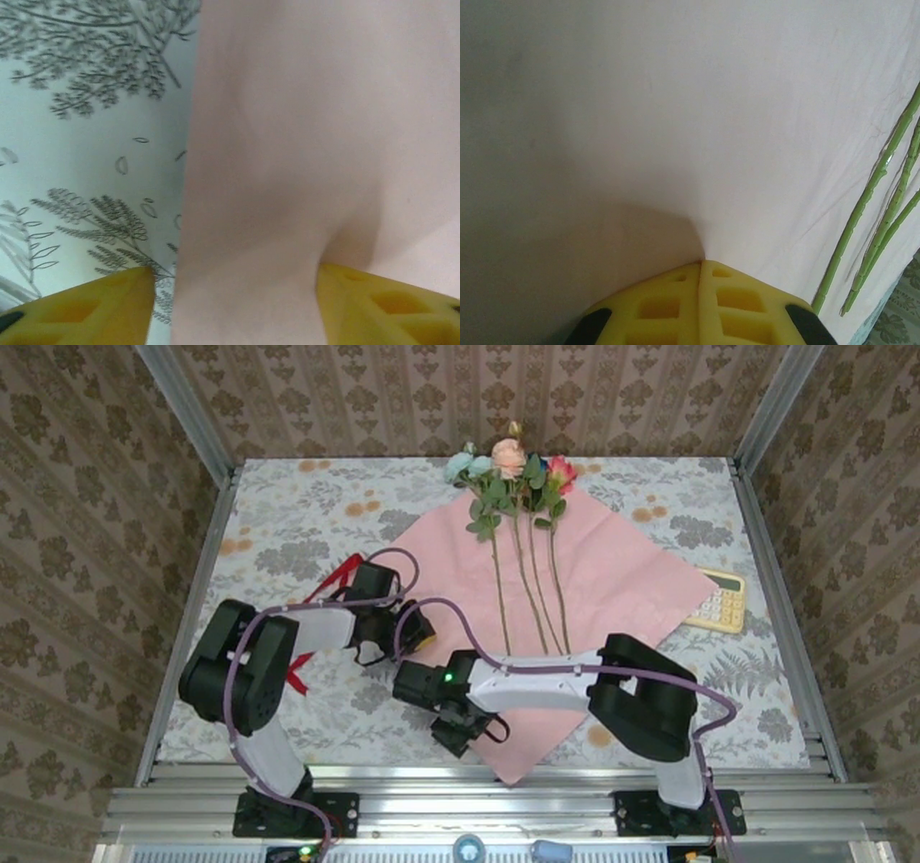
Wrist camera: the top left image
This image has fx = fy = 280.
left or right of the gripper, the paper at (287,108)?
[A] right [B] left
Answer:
[A]
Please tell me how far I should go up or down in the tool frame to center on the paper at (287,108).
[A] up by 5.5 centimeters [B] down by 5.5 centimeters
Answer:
[A]
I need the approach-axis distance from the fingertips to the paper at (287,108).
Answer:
0.9 centimeters
